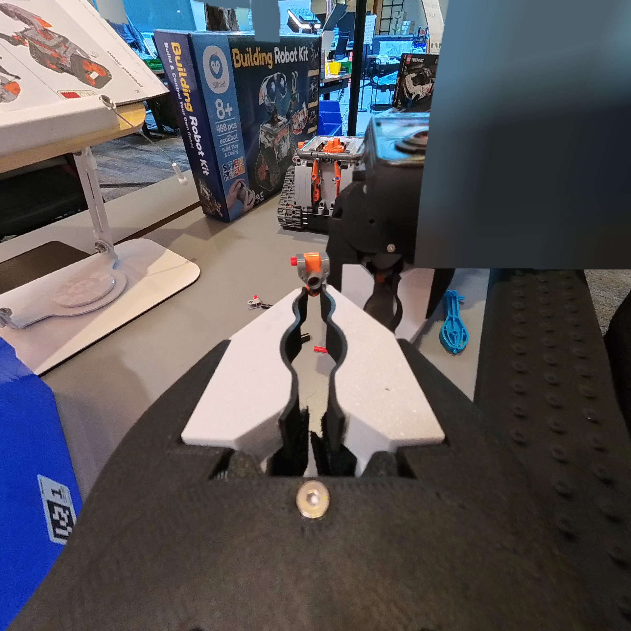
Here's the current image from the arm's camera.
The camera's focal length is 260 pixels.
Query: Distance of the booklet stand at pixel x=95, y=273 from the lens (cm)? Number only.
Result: 33.9
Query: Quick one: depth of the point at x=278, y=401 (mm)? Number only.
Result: 72
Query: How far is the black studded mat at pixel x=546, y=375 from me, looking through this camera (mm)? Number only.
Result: 222
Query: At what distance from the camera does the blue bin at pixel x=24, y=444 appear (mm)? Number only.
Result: 151
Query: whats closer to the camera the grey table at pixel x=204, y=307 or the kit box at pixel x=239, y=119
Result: grey table
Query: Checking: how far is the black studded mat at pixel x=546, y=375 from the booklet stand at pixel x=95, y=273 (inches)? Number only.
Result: 19.7
